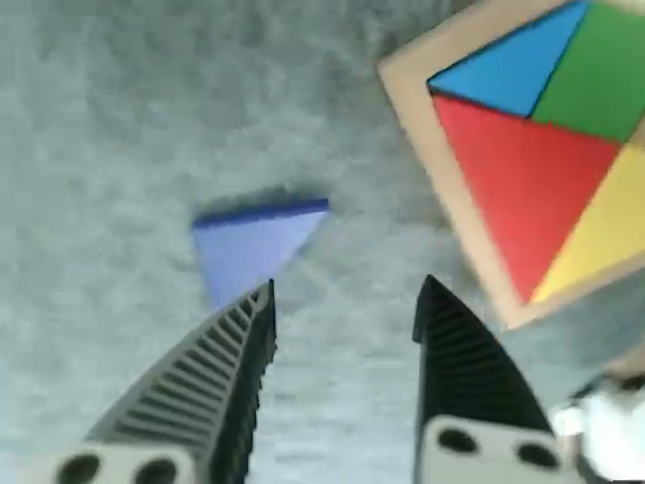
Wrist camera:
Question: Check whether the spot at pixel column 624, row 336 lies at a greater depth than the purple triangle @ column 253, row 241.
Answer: yes

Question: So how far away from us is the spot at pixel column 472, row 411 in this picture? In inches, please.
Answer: Maybe 3.3 in.

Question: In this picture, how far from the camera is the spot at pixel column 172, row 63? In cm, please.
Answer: 13.3 cm or so.

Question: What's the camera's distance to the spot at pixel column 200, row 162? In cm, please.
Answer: Around 14.8 cm.

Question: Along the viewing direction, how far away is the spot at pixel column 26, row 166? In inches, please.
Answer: It's about 5.6 in away.

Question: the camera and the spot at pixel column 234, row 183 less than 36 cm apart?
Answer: yes

